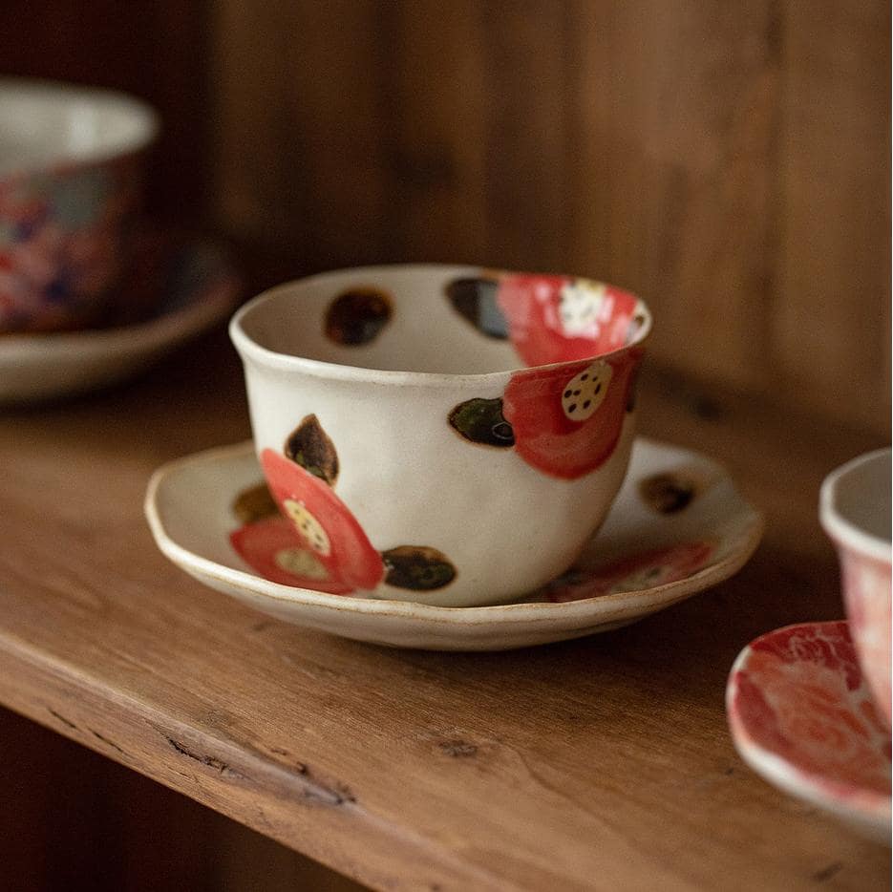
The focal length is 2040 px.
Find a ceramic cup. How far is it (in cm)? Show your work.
Location: (439, 426)
Edge pixels: (259, 452), (634, 394)
Apparent span = √((634 - 259)² + (452 - 394)²) = 379 px
True span ≈ 9.0 cm
Depth = focal length × true span / apparent span = 2040 × 9.0 / 379 = 48.4 cm
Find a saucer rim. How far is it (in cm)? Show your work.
Location: (425, 609)
Edge pixels: (158, 542), (735, 571)
Apparent span = √((735 - 158)² + (571 - 542)²) = 578 px
True span ≈ 13.3 cm
Depth = focal length × true span / apparent span = 2040 × 13.3 / 578 = 46.9 cm
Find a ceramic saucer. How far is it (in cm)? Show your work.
Location: (594, 597)
Edge pixels: (159, 544), (747, 554)
Apparent span = √((747 - 159)² + (554 - 544)²) = 588 px
True span ≈ 14.7 cm
Depth = focal length × true span / apparent span = 2040 × 14.7 / 588 = 51.0 cm
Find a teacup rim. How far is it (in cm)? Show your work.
Location: (392, 374)
Edge pixels: (231, 334), (644, 343)
Apparent span = √((644 - 231)² + (343 - 334)²) = 413 px
True span ≈ 9.5 cm
Depth = focal length × true span / apparent span = 2040 × 9.5 / 413 = 46.9 cm
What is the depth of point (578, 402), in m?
0.471
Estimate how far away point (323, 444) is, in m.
0.476
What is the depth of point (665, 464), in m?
0.560
